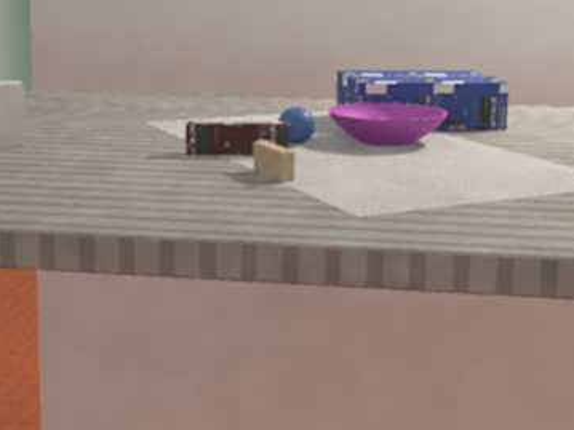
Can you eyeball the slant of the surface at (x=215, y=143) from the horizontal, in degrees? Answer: 90
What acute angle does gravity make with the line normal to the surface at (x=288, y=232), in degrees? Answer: 0
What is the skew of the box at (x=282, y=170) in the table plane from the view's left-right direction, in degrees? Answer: 65
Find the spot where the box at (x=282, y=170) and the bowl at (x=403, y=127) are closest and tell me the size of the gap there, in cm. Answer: 13
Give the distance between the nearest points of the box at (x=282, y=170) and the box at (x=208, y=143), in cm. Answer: 6
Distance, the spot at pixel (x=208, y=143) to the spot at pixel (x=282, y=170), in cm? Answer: 14
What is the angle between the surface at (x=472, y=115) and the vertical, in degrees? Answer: 0
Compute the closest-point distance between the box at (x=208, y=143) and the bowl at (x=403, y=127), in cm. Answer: 6
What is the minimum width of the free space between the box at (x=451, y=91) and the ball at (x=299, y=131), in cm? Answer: 9
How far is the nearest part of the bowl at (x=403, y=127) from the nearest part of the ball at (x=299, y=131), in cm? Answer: 2
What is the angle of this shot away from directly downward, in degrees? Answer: 76
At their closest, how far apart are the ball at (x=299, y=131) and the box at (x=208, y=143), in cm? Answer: 3
